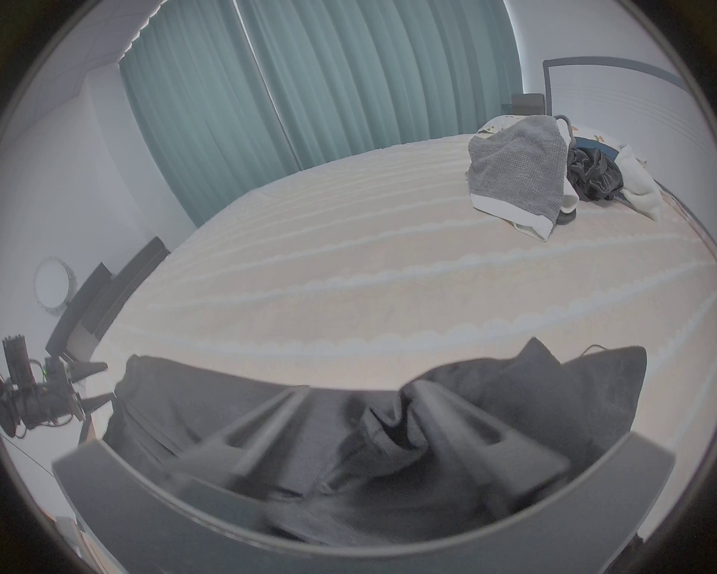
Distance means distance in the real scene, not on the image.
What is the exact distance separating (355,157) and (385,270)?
93.6 centimetres

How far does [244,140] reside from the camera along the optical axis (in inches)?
47.26

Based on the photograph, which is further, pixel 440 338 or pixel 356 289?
pixel 356 289

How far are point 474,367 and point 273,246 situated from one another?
34.9cm

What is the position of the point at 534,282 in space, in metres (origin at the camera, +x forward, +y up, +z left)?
(0.137, 0.005, -0.160)

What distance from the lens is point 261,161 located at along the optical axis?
134.3 cm

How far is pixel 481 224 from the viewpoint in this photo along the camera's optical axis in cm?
21.4

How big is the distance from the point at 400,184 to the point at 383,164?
25.3 centimetres

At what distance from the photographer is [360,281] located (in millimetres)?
201

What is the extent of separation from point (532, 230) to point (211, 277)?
1.734 ft

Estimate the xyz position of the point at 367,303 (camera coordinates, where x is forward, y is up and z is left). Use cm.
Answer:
(17.8, -1.5, -0.9)

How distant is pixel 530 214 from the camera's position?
0.176m

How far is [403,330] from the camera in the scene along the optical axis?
0.148 metres

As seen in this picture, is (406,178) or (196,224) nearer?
(406,178)

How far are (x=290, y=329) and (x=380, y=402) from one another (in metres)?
0.123

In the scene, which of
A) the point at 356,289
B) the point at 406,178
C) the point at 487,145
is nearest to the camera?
the point at 356,289

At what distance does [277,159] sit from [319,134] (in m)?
0.405

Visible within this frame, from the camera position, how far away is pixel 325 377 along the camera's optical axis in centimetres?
13.9

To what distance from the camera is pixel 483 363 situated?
82 millimetres

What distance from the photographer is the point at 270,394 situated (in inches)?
5.10

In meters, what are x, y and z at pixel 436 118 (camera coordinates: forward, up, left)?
(0.981, 1.127, -0.523)

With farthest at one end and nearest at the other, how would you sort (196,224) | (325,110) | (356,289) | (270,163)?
(196,224) > (270,163) > (325,110) > (356,289)

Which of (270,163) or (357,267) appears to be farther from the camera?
(270,163)
